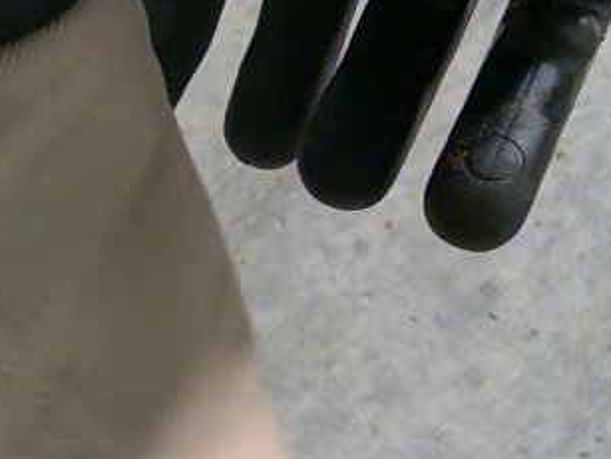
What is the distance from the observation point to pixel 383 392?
63.7cm

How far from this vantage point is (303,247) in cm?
66.0

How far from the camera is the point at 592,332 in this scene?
61.9 cm

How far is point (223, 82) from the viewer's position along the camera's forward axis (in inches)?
27.04

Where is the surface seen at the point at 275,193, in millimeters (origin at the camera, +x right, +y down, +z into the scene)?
(-26, -31, 669)

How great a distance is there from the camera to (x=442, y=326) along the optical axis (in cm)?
63.6

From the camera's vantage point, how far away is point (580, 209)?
2.070 ft

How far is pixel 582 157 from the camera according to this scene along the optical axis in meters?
0.635

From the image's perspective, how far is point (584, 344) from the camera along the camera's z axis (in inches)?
24.39

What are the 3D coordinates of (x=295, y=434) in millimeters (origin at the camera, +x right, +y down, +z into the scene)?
(-9, 167, 643)

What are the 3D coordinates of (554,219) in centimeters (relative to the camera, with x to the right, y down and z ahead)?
(19.3, -0.8, 63.3)

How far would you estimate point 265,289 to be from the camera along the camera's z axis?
26.02 inches
